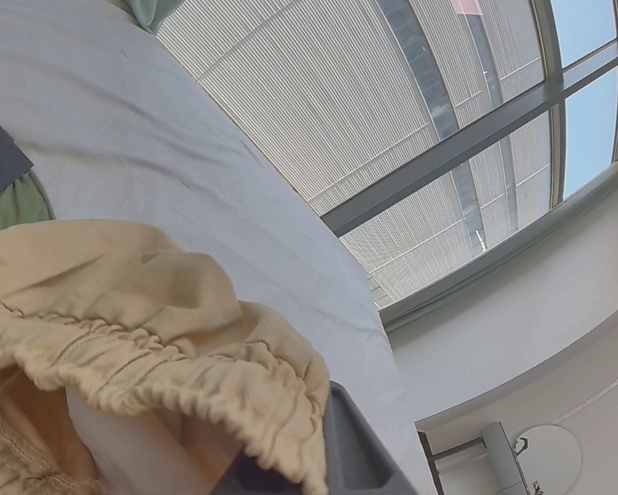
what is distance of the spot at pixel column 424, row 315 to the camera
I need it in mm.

2021 millimetres

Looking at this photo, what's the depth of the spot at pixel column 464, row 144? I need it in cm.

130.4 centimetres

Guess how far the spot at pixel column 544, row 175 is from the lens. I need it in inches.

61.0 inches

